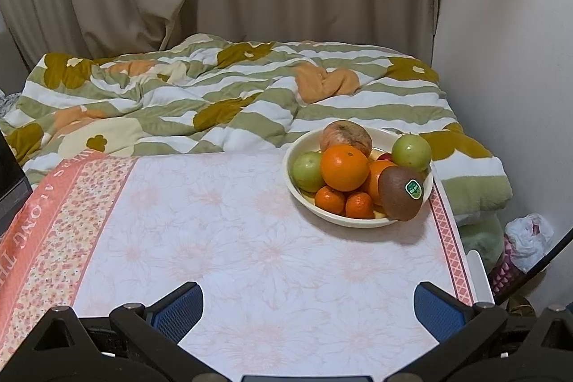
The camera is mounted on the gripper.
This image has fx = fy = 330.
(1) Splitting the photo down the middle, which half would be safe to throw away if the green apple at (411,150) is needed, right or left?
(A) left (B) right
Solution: A
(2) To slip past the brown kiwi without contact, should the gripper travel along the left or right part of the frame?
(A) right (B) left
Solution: B
